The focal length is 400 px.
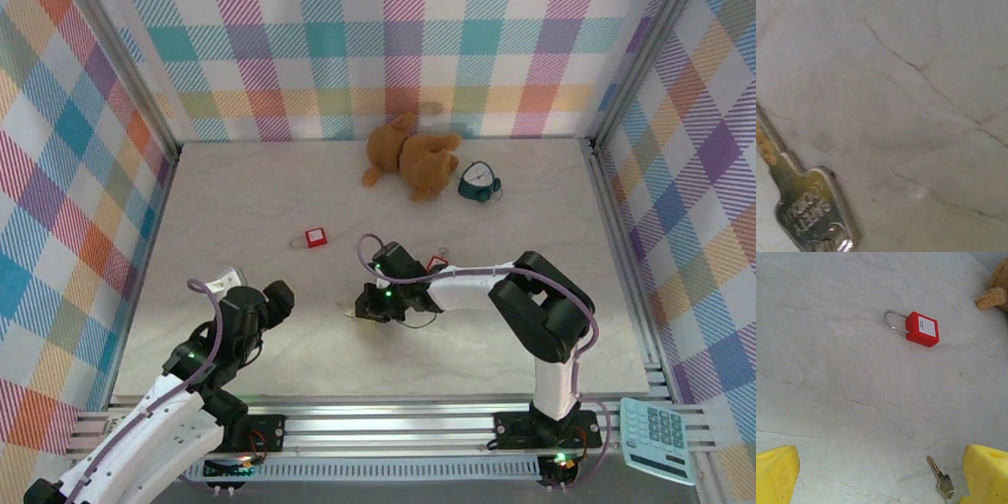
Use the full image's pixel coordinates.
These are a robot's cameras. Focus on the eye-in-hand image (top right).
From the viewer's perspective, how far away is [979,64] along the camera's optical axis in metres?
0.070

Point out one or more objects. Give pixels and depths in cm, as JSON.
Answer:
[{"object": "pale table", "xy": [997, 34], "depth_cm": 6.8}, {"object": "key", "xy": [802, 212], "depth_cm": 10.2}]

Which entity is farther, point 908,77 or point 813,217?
point 813,217

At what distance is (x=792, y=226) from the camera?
0.345 feet

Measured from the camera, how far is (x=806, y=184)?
9.9 centimetres

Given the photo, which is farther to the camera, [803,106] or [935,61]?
[803,106]

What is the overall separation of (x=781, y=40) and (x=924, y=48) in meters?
0.038

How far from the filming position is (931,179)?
0.263 ft

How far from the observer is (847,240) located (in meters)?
0.094

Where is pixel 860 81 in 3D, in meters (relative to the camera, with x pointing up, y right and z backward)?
(0.009, -0.005, -0.085)

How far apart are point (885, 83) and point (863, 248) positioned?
0.040 m

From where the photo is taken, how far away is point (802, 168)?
10.1cm

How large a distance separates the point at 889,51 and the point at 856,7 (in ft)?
0.038

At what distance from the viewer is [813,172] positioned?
97 millimetres

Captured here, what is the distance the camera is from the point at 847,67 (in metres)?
0.086

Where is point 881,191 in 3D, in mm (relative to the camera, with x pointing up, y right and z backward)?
(-14, 0, -88)
